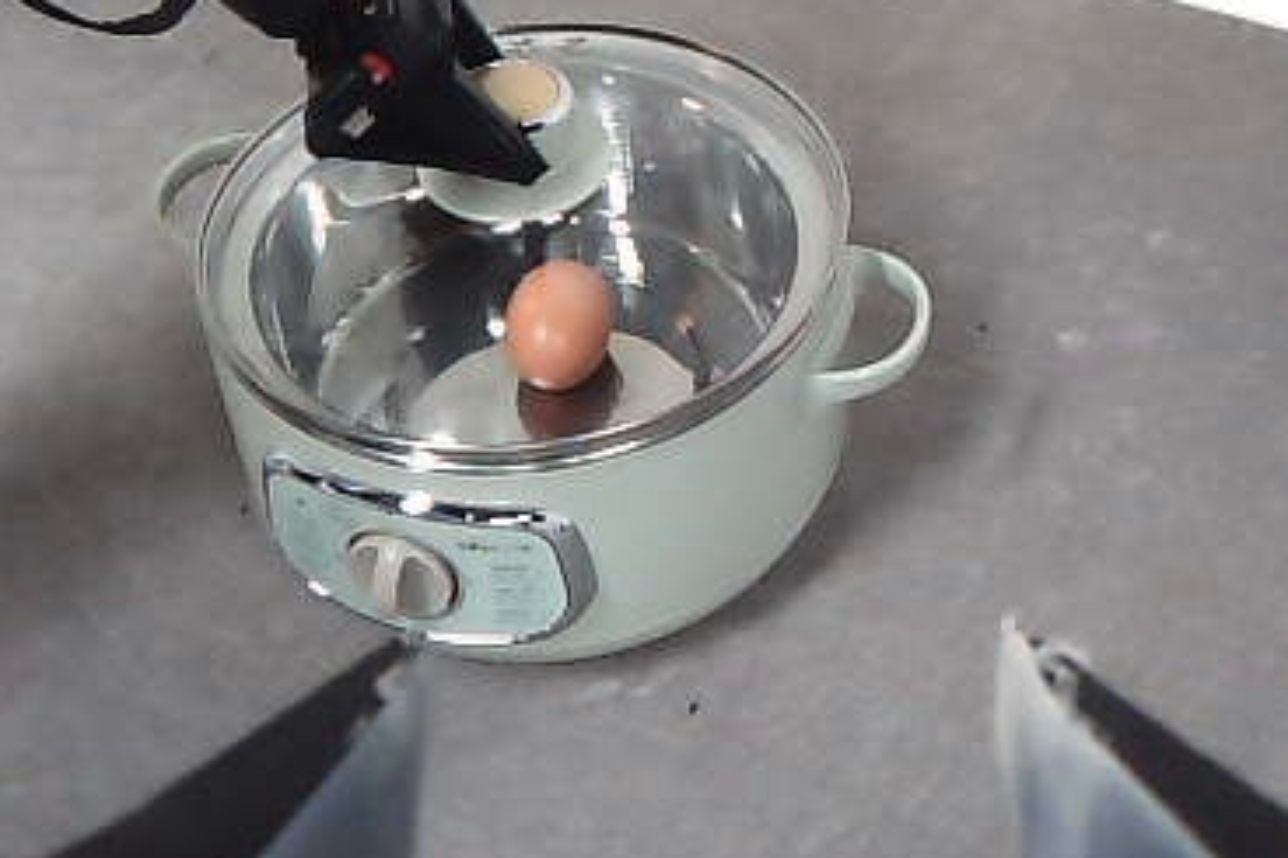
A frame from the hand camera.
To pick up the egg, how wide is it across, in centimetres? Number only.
4.3

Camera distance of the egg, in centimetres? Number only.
62.1

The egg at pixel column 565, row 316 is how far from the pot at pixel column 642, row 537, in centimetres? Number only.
11.8

